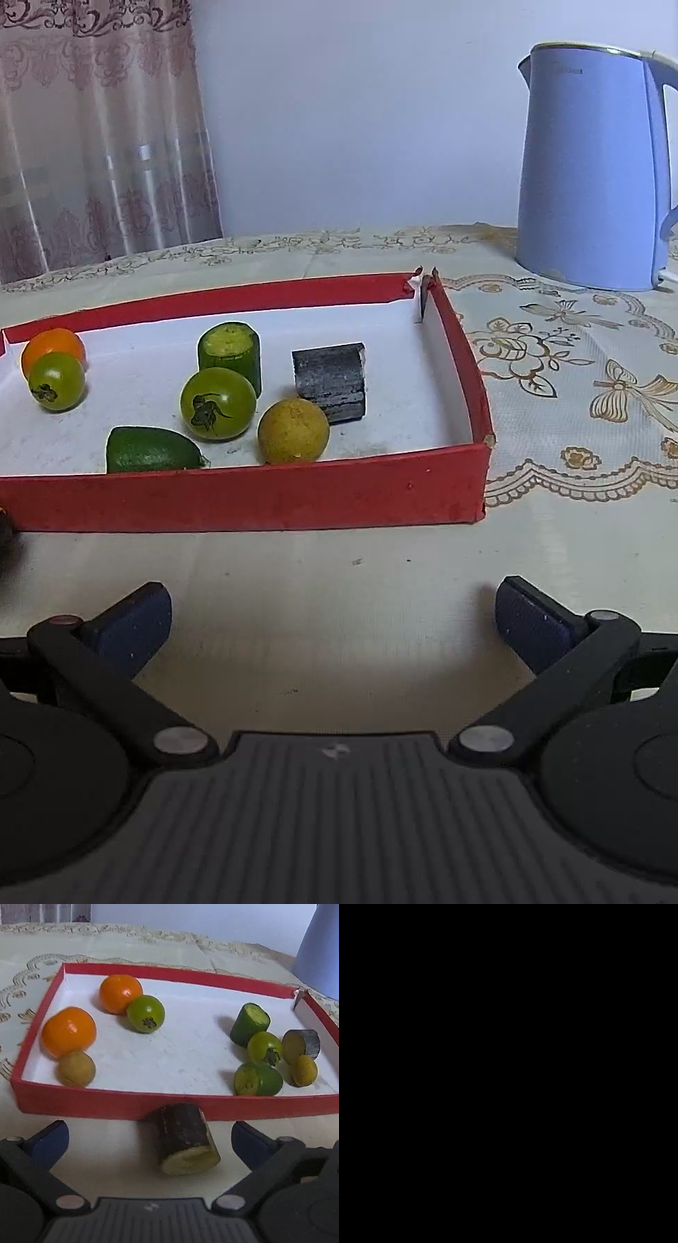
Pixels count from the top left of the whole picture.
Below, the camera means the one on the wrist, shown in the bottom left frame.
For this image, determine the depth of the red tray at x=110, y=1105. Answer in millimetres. 164
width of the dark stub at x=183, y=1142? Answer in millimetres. 29
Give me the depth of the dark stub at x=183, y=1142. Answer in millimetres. 141
